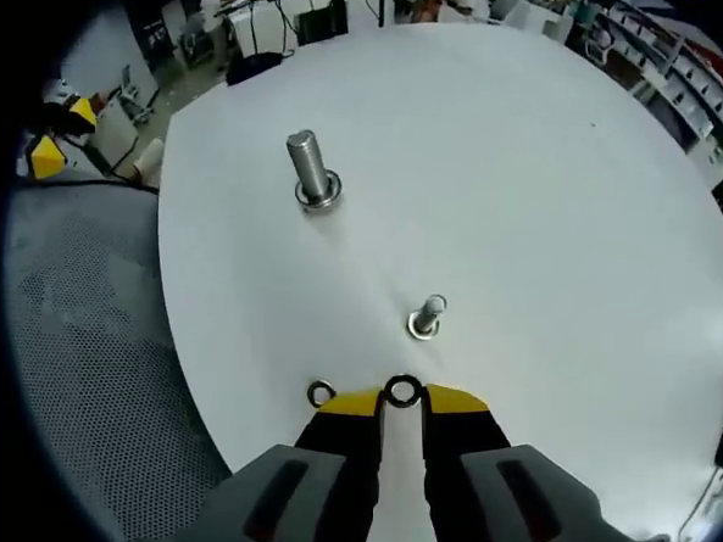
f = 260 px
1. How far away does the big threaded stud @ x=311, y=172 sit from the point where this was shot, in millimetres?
Somewhere near 164 mm.
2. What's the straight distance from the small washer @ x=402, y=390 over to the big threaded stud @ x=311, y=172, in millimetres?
I get 145 mm.
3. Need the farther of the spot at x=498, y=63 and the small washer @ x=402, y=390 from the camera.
The spot at x=498, y=63 is farther.
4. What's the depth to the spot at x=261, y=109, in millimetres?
It's 281 mm away.
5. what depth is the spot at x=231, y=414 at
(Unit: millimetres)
The spot at x=231, y=414 sits about 151 mm away.
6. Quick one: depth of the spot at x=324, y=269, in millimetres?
About 183 mm from the camera.
